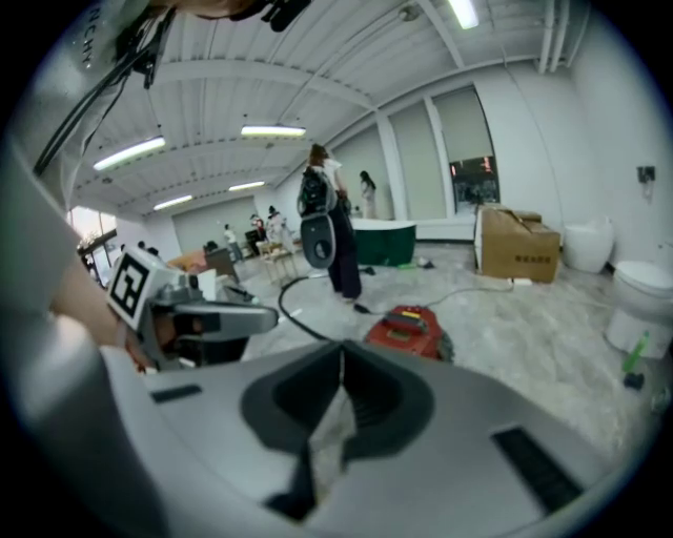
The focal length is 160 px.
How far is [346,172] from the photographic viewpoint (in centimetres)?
366.0

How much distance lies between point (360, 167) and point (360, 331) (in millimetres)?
3526

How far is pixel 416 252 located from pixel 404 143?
208.7 cm

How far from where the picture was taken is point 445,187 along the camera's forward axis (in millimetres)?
2213

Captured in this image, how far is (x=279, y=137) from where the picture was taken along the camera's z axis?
300.2 cm

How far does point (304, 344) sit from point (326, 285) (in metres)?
0.963

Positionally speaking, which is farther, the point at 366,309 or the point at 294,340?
the point at 366,309

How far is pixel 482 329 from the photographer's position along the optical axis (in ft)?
2.490

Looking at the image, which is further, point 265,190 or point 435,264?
point 265,190

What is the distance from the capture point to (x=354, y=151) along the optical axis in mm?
3245

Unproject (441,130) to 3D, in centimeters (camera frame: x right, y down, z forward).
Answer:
(165.4, -218.9, 187.2)

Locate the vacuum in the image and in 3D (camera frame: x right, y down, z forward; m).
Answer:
(408, 328), at (0.202, 0.191, 0.429)

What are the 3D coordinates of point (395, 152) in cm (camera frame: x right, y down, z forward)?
(106.1, -212.5, 257.4)

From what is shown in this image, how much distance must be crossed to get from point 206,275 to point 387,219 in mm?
3255

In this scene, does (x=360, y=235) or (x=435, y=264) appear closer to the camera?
(x=435, y=264)

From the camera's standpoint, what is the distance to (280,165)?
467.2cm

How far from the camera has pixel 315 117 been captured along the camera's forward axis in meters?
2.521

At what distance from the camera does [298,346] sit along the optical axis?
3.389ft

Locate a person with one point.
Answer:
[344, 252]
